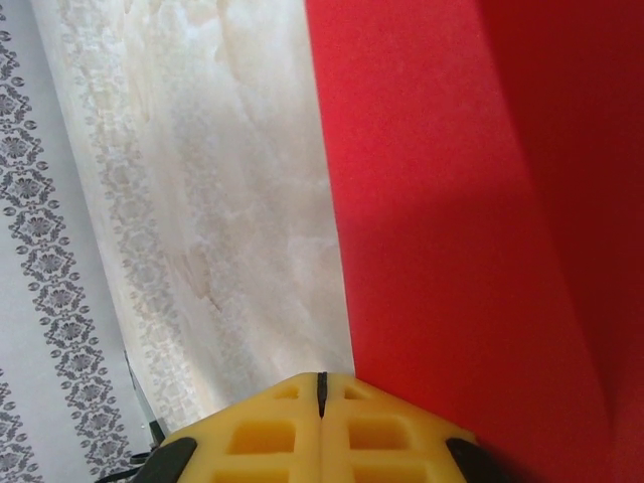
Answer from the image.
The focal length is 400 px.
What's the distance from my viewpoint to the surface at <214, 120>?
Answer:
12 cm
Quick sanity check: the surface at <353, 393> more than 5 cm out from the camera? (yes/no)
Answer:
yes
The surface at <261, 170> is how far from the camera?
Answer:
10 cm
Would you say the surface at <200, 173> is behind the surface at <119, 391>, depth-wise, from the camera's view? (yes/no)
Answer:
no
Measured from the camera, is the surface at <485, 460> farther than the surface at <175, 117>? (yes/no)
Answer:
no
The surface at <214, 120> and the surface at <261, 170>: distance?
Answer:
3 cm
